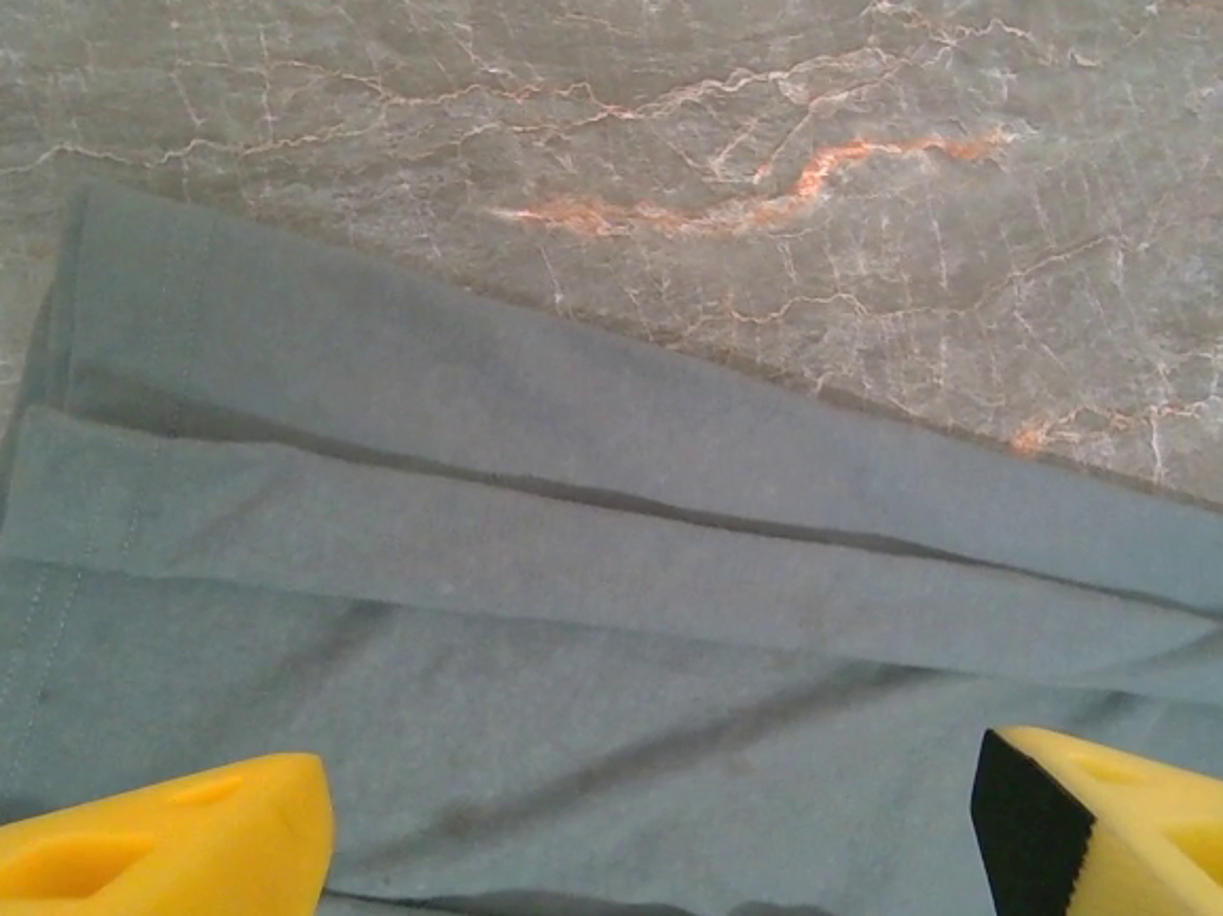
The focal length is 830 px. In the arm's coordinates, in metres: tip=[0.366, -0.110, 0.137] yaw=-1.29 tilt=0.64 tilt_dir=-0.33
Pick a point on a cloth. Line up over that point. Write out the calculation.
Cloth: pixel (642, 637)
Where the gripper would land: (459, 634)
Gap right in the image: about 0.050 m
Gap up in the image: about -0.004 m
Image right, in the arm's axes = (cos(yaw), sin(yaw)) = (cos(-1.29), sin(-1.29)) = (0.277, -0.961)
Image up, in the arm's axes = (-sin(yaw), cos(yaw)) = (0.961, 0.277)
Move = gap right * image right + gap up * image up = 0.050 * (0.277, -0.961) + (-0.004) * (0.961, 0.277) = (0.010, -0.049) m
Goal = tip + move = (0.366, -0.110) + (0.010, -0.049) = (0.376, -0.159) m
Distance to move = sqrt(0.010^2 + (-0.049)^2) = 0.050 m
Lined up already (within 0.02 m)? 0.050 >= 0.02, so no
